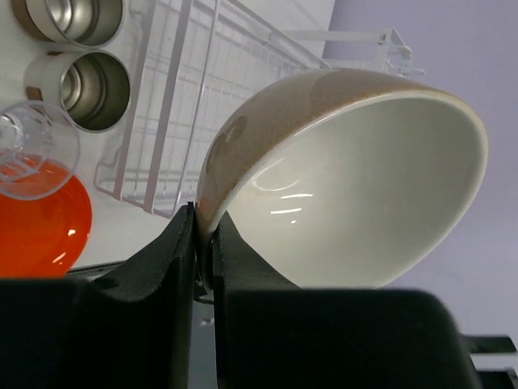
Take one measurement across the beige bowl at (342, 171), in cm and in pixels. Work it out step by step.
True size ~ 11.1 cm
Edge pixels: (200, 178), (481, 178)
Size in the image = 481 - 200 = 281 px
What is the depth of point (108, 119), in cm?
37.8
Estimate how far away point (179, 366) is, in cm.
7.2
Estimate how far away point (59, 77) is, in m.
0.318
